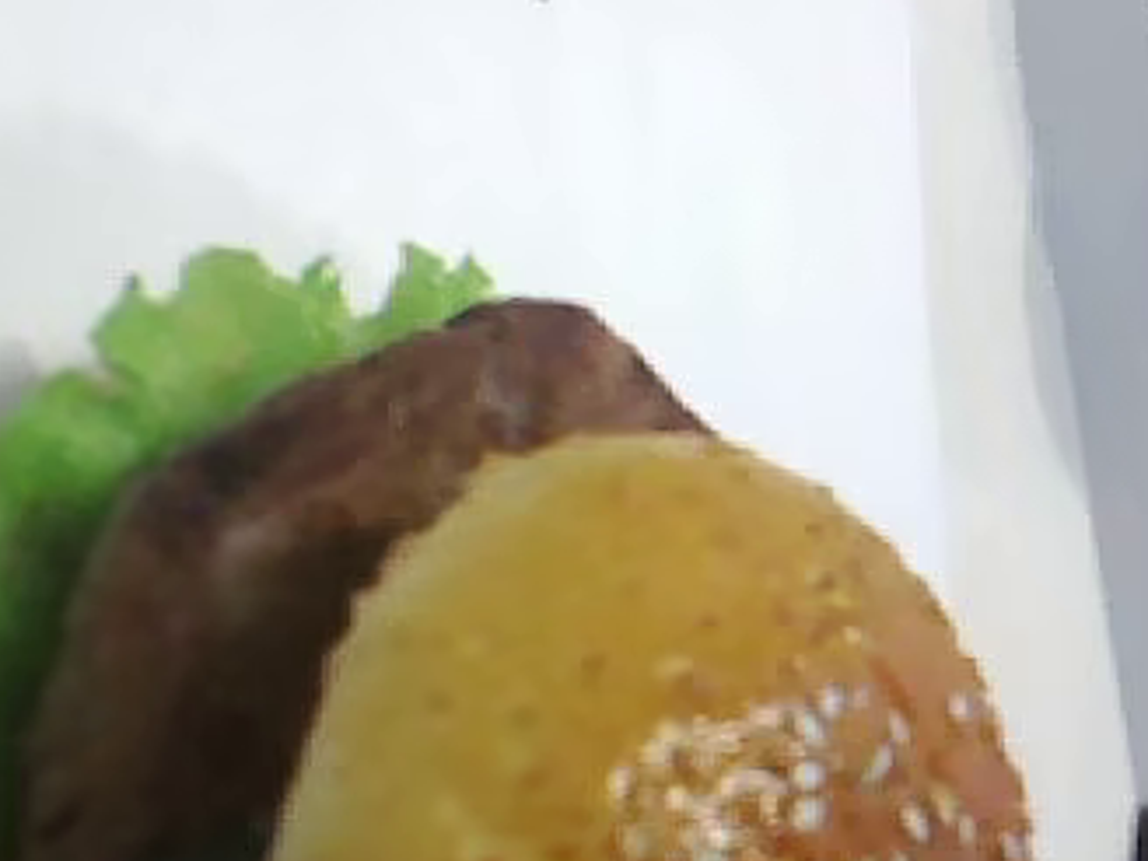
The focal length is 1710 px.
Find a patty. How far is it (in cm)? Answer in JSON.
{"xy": [243, 593], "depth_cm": 12.6}
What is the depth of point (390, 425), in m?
0.137
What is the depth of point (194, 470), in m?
0.132
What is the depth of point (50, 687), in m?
0.130
